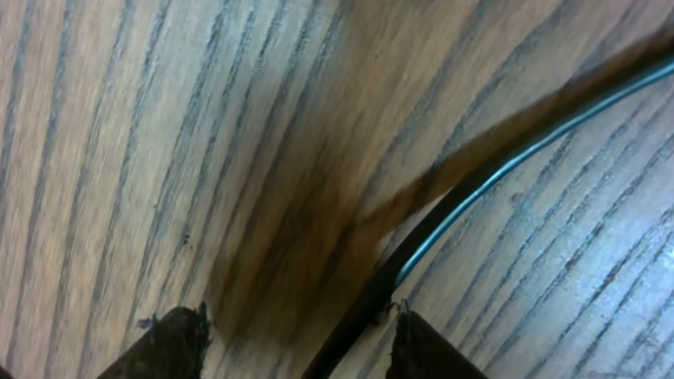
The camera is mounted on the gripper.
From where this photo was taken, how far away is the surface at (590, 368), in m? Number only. 0.109
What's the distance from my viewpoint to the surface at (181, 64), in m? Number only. 0.093
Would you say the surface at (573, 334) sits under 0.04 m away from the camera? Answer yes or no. No.
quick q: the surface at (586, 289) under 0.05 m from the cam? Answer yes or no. No.
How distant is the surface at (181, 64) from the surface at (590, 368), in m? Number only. 0.115
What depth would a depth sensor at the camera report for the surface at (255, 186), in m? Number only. 0.101
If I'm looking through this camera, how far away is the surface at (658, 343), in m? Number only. 0.105
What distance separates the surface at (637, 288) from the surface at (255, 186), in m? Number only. 0.085
